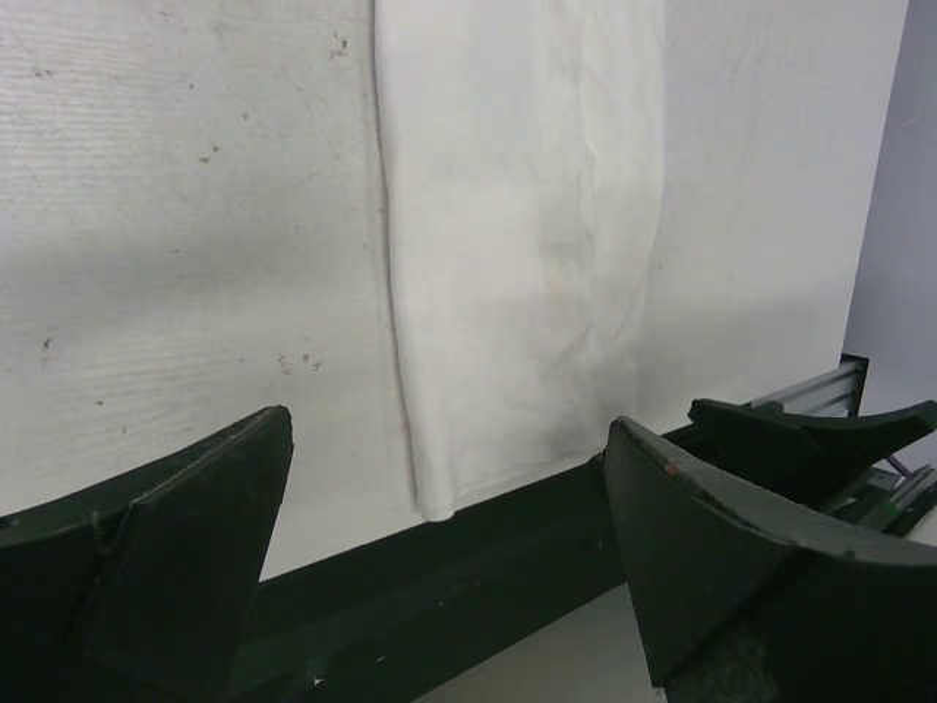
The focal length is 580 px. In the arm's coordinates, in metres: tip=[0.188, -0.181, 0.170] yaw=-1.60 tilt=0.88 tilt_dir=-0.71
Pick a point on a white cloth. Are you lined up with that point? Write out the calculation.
White cloth: at (521, 109)
Where the gripper would land if it went straight down: (258, 329)
Error right in the picture ≈ 0.156 m
Error up in the picture ≈ 0.113 m
Picture right, in the arm's axes = (cos(yaw), sin(yaw)) = (cos(-1.60), sin(-1.60)) = (-0.029, -1.000)
Picture up, in the arm's axes = (-sin(yaw), cos(yaw)) = (1.000, -0.029)
Move = error right × picture right + error up × picture up = 0.156 × (-0.029, -1.000) + 0.113 × (1.000, -0.029) = (0.108, -0.159) m
Target = tip + move = (0.188, -0.181) + (0.108, -0.159) = (0.296, -0.340) m
Distance to move = √(0.108² + (-0.159)²) = 0.192 m
Lined up (within 0.02 m)? 0.192 ≥ 0.02, so no
